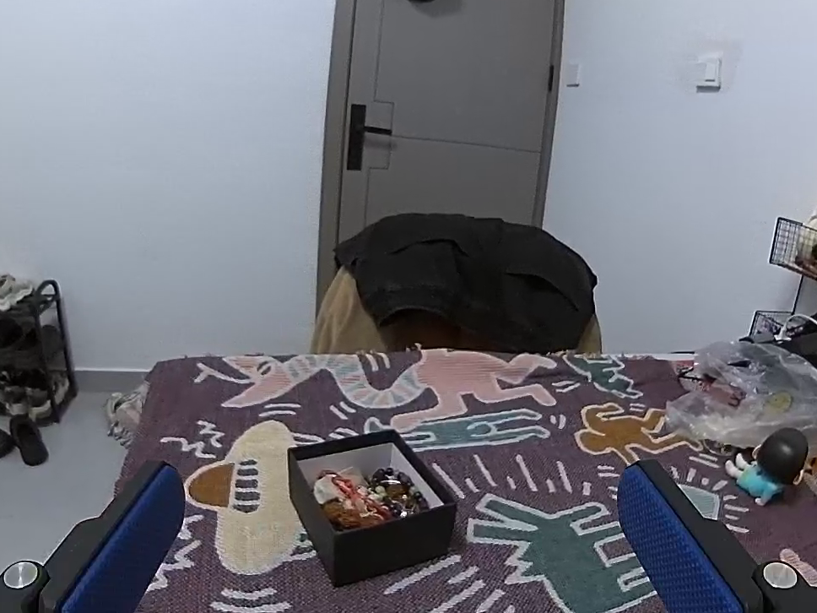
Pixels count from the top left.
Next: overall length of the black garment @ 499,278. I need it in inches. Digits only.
19.3
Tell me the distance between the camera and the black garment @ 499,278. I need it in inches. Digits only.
36.7
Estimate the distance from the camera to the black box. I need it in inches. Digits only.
13.8
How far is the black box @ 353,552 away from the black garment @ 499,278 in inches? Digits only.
26.1
